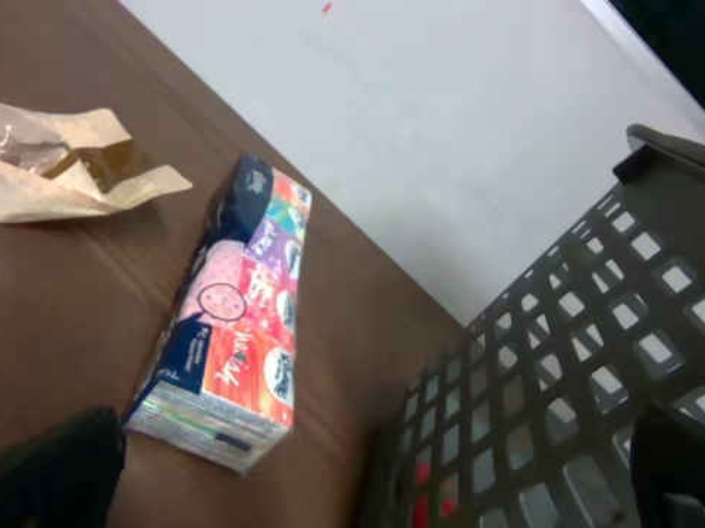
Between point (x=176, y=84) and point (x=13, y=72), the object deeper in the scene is point (x=176, y=84).
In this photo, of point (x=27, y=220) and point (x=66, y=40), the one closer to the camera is point (x=27, y=220).
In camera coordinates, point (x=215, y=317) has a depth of 25.4 centimetres.
